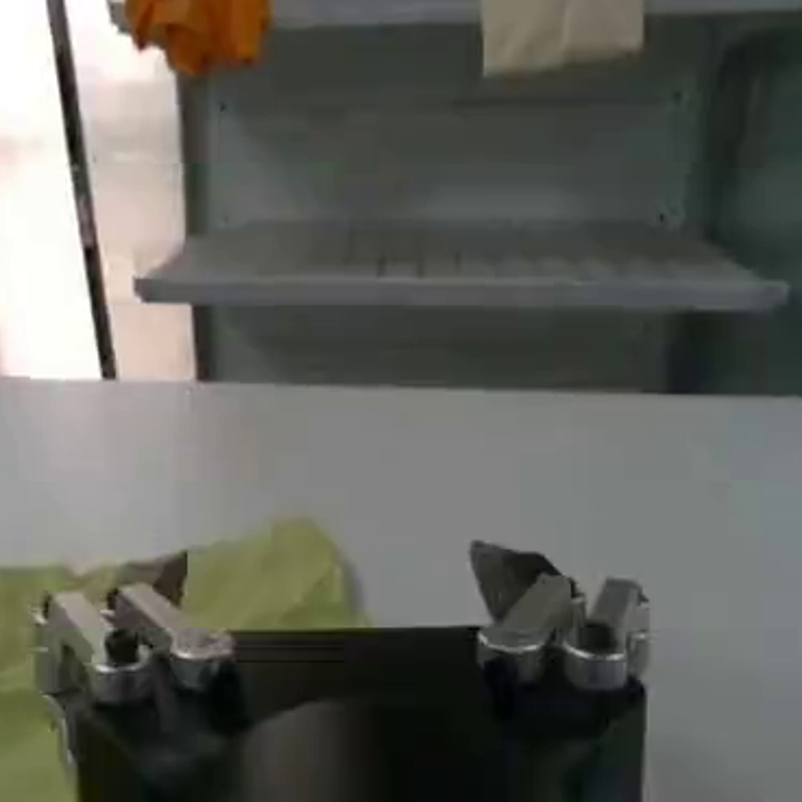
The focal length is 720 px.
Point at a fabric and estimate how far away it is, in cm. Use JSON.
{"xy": [543, 33], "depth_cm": 87.4}
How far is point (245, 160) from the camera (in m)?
1.350
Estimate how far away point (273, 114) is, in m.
1.310
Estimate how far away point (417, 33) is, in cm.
122.0
